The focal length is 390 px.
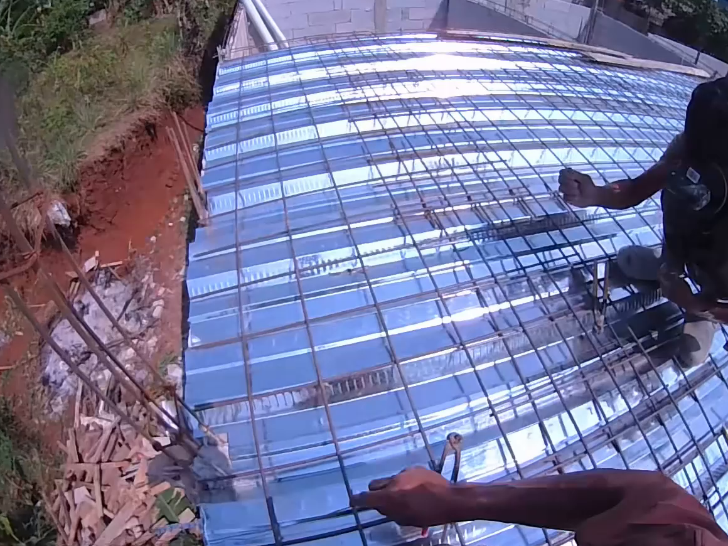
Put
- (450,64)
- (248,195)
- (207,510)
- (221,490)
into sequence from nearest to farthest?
1. (207,510)
2. (221,490)
3. (248,195)
4. (450,64)

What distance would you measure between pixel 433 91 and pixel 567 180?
3.756 ft

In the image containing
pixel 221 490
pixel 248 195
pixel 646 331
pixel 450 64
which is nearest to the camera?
pixel 221 490

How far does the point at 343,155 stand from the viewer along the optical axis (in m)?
1.309

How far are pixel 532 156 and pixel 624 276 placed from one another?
637mm

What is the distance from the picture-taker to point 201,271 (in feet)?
3.225

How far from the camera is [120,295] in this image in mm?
8519

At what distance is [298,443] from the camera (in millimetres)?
722

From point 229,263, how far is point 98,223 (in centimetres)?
986.0

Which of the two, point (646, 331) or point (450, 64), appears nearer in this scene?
point (646, 331)

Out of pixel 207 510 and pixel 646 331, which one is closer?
pixel 207 510

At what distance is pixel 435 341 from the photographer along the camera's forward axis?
872 millimetres

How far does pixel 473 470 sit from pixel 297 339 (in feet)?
1.521

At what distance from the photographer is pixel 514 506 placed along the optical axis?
0.360 metres

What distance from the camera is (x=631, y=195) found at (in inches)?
31.35

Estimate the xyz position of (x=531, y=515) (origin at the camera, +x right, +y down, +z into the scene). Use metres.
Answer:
(0.185, 0.270, 0.339)

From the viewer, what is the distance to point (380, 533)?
1.837ft

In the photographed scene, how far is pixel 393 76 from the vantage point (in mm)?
1843

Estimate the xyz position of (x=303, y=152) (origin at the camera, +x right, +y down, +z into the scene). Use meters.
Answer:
(-0.217, -0.428, 1.325)

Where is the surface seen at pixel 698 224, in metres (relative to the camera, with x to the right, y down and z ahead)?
(0.811, -0.131, 0.672)

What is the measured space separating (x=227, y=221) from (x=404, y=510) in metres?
1.044

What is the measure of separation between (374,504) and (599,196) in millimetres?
797
